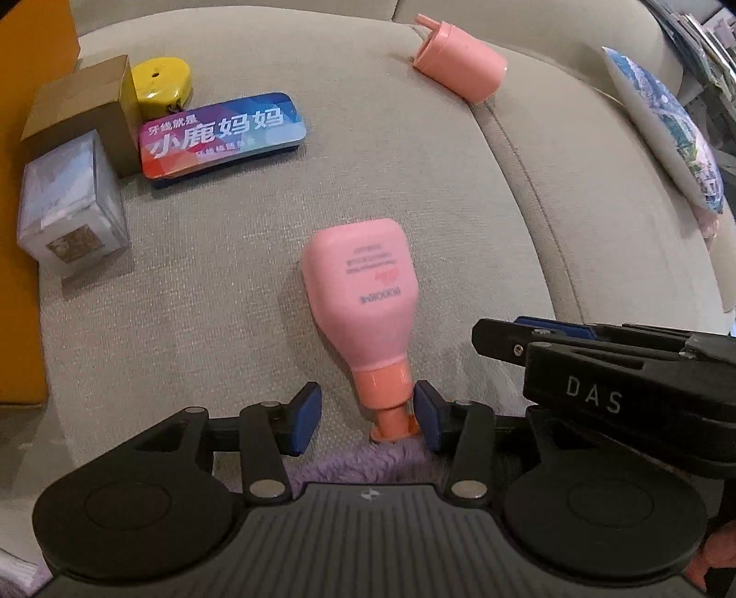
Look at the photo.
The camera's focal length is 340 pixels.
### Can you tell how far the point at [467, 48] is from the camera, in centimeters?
Somewhere near 22.5 centimeters.

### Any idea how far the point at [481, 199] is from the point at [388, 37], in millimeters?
It's about 220 millimeters.

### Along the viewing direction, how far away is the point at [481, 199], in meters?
Estimated at 0.225 meters.

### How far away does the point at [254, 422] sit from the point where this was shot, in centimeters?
About 9.0 centimeters.

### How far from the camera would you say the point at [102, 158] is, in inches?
It's 4.4 inches away.

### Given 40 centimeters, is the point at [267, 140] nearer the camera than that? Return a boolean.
true

